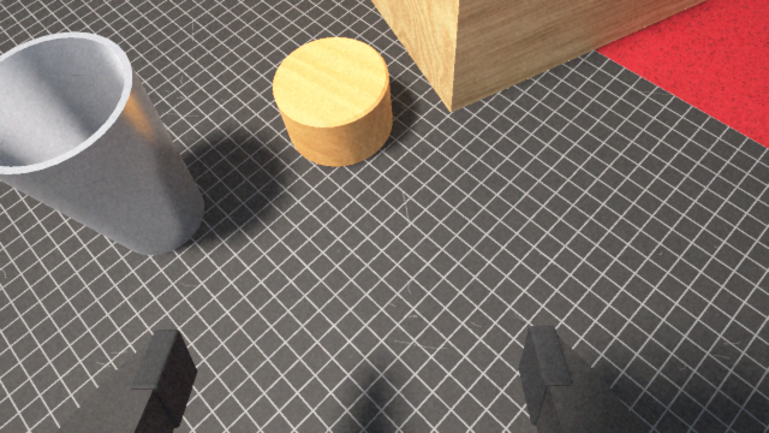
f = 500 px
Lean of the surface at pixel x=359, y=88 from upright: 90 degrees
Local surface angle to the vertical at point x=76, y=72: 6 degrees
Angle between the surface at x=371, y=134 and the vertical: 0 degrees
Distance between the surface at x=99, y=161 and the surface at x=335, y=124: 10cm
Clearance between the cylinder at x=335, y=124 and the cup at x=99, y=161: 5cm
